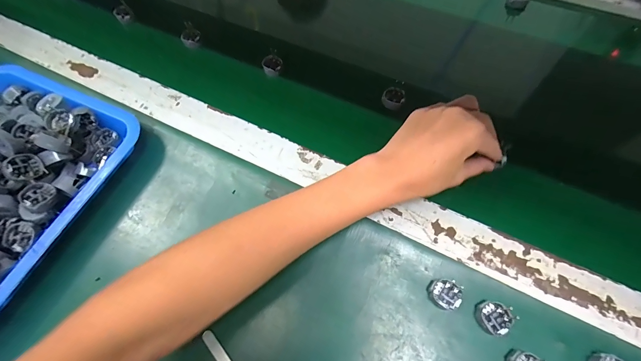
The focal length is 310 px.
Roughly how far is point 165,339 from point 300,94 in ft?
1.170

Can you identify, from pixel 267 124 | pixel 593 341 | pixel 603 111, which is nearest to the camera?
pixel 593 341

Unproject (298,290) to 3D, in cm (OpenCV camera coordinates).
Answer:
(-2.1, 10.9, 30.6)

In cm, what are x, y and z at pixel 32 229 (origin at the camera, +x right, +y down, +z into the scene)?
(-29.0, 4.9, 31.1)

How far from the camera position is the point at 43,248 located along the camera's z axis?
0.993 ft

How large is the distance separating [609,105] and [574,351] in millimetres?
601

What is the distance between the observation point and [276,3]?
1198 millimetres

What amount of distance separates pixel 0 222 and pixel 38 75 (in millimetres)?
246

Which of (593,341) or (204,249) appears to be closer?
(204,249)

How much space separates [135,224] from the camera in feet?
1.114

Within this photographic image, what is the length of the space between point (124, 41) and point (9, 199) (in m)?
0.257

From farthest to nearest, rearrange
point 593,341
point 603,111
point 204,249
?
point 603,111 → point 593,341 → point 204,249

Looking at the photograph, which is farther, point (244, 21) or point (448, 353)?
point (244, 21)

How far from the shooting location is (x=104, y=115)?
0.379m

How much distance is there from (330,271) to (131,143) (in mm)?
265

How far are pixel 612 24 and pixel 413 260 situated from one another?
527 mm

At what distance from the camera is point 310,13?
1263mm

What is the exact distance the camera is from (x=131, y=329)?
0.638 feet

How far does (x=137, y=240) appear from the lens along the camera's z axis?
1.088 ft

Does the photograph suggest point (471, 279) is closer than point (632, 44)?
Yes

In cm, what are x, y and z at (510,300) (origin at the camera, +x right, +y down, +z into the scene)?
(17.7, 11.1, 28.6)

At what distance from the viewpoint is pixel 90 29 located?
44.0cm

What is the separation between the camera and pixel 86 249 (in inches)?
13.36
